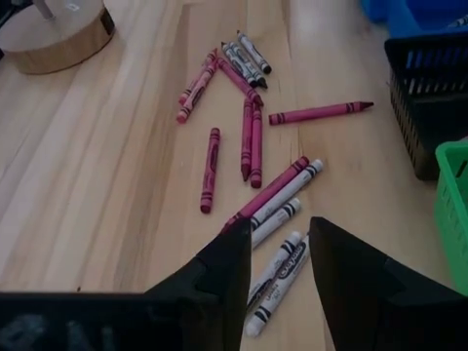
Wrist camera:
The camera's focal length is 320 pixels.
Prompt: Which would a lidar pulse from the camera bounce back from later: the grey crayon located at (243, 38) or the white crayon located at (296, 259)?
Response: the grey crayon

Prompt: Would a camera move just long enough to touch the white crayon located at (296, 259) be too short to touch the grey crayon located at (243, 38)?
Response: yes

